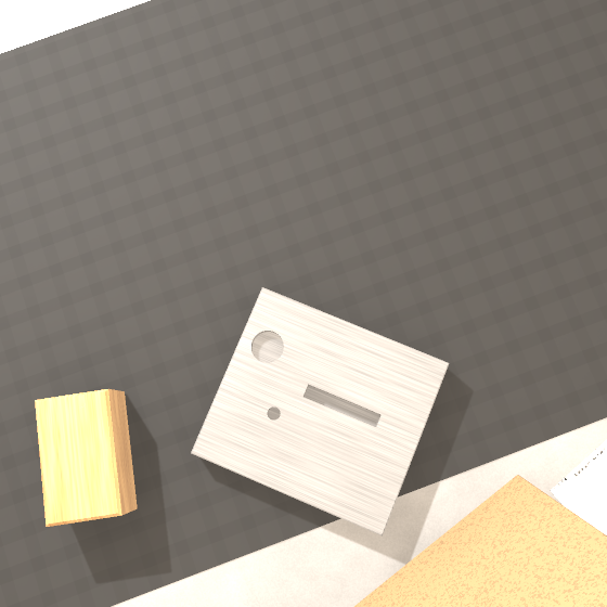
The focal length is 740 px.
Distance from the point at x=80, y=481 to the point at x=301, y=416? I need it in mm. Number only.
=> 94
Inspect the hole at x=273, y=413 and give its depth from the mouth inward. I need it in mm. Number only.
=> 5
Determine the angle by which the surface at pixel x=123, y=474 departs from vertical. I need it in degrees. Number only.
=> 0
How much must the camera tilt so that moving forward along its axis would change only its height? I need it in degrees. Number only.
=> 10
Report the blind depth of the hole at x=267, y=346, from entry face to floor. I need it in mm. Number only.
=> 4
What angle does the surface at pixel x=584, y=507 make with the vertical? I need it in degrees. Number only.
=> 90
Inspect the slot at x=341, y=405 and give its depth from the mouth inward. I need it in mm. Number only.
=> 9
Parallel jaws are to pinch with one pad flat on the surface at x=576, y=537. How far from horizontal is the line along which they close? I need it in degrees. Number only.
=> 17
